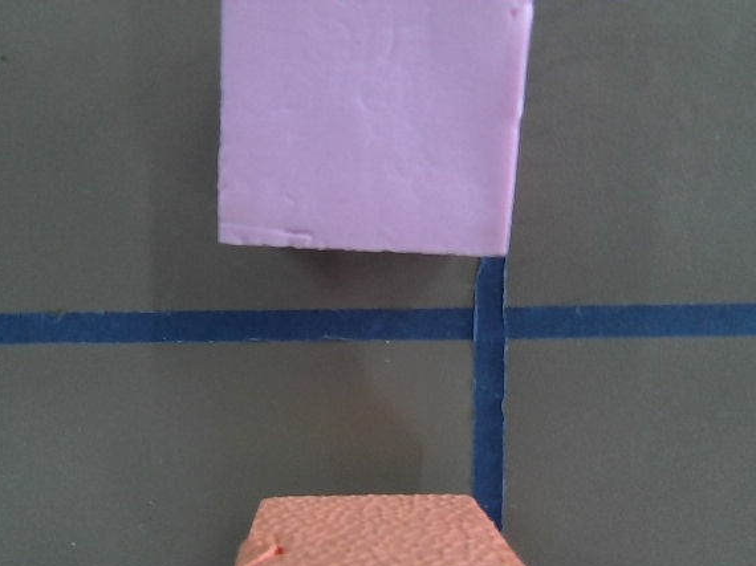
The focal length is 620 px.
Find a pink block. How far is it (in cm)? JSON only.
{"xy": [372, 112], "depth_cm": 12.3}
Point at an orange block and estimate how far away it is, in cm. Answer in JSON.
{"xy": [372, 564], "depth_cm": 12.1}
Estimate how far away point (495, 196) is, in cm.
12.4
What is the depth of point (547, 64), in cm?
17.5
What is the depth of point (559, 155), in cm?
17.8
